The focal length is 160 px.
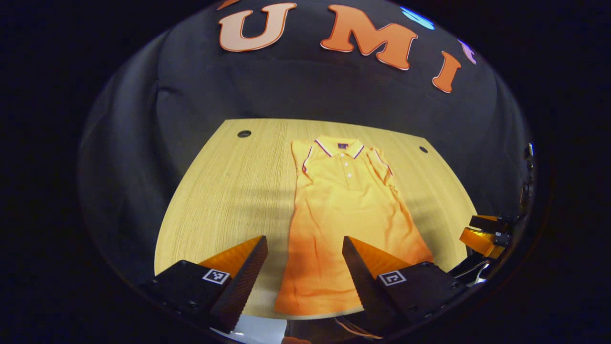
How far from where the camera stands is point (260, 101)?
0.56 m

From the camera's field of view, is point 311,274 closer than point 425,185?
Yes

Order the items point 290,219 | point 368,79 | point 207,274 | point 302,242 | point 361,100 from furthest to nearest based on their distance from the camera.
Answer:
1. point 361,100
2. point 368,79
3. point 290,219
4. point 302,242
5. point 207,274

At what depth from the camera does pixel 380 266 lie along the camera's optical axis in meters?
0.08

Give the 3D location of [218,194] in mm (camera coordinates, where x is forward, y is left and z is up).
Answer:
(353, 229, -58)

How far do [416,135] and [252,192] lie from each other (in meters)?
0.90

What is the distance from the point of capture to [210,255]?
0.24 meters

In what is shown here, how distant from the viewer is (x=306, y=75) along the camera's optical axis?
466mm

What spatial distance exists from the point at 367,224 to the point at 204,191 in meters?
0.43

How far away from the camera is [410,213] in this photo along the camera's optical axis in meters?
0.34

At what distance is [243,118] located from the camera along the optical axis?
2.048 feet

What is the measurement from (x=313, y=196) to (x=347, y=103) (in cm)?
48.5

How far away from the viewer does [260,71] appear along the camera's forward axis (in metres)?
0.44

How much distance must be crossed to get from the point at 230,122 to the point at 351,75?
577 millimetres

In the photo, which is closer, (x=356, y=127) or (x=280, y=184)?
(x=280, y=184)

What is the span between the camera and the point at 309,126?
0.62 meters

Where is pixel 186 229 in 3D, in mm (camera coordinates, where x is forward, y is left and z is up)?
(268, 294, -152)

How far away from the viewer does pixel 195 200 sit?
32.8cm

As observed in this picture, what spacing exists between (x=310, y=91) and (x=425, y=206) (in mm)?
632

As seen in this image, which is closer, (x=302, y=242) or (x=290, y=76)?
(x=302, y=242)

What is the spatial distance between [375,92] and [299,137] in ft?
1.32

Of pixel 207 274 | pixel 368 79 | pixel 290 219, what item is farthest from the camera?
pixel 368 79

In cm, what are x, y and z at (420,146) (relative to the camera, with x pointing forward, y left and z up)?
(60.3, -58.8, 16.2)
